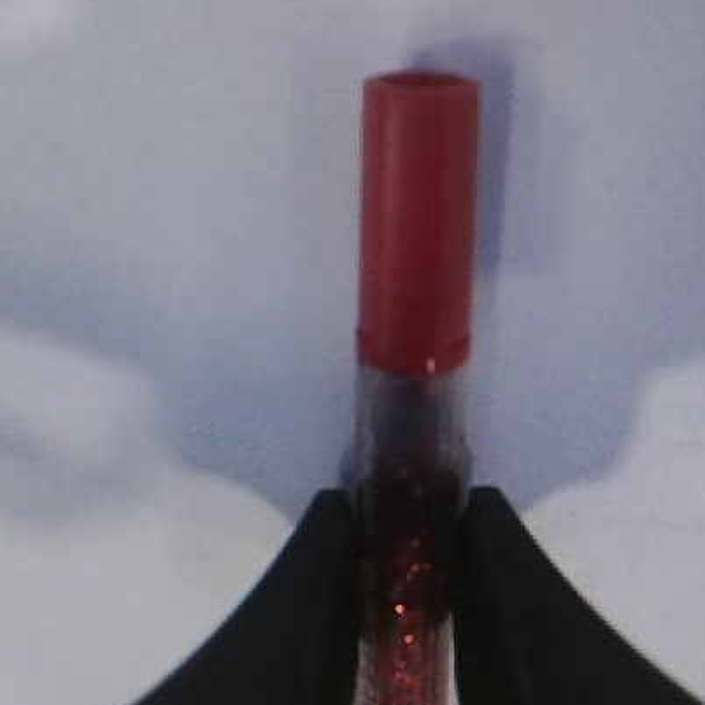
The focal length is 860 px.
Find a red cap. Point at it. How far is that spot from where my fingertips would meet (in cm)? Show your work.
Where the fingertips would meet: pixel (402, 513), depth: about 12.1 cm
Red cap: pixel (418, 218), depth: about 9.3 cm
Forward = object depth - fingertip depth = 9.3 - 12.1 = -2.8 cm
Right of the fingertips: about 0.2 cm
Down from the fingertips: about -3.8 cm
Distance = sqrt(forward^2 + right^2 + down^2) = sqrt((-2.8)^2 + 0.2^2 + (-3.8)^2) = 4.7 cm
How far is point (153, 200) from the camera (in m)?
0.104
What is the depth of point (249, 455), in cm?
12.0
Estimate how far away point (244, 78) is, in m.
0.097
